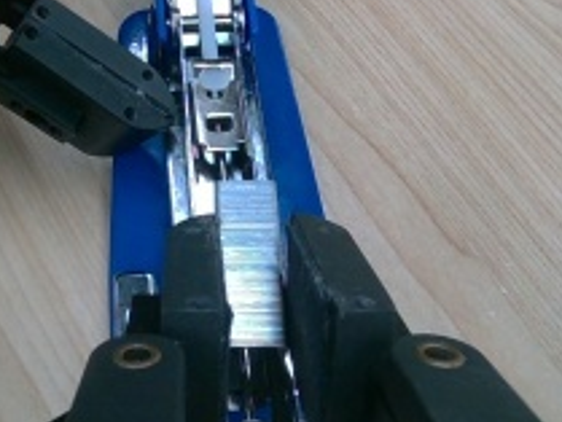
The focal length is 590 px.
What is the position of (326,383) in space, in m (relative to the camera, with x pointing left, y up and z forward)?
(-0.005, -0.022, 0.074)

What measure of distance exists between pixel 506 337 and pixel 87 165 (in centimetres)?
12.3

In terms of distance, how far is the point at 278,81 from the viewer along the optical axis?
0.559 feet

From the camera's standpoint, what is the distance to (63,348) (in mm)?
140

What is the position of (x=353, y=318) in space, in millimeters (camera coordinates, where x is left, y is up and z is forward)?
(-8, -13, 72)

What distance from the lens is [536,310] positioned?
165mm

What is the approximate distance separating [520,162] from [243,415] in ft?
0.404

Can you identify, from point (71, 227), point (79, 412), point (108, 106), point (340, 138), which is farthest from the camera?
point (340, 138)

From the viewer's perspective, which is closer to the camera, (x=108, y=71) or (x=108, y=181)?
(x=108, y=71)

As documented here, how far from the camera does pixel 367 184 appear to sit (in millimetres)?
173

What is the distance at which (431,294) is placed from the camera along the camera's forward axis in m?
0.162

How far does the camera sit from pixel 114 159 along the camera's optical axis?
0.152 meters

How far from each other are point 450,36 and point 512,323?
0.313ft

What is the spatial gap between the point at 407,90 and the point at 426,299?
67 mm

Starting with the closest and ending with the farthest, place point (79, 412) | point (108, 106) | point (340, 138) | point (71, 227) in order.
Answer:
point (79, 412) < point (108, 106) < point (71, 227) < point (340, 138)

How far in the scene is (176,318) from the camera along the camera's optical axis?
68 millimetres

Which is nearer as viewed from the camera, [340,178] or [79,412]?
[79,412]

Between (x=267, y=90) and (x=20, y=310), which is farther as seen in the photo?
(x=267, y=90)

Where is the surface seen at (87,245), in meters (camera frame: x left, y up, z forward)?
(0.052, -0.009, 0.151)

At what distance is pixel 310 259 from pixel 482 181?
110mm

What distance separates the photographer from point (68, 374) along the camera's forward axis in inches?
5.39

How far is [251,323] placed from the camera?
91 mm

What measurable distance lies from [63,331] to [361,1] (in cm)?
14.2
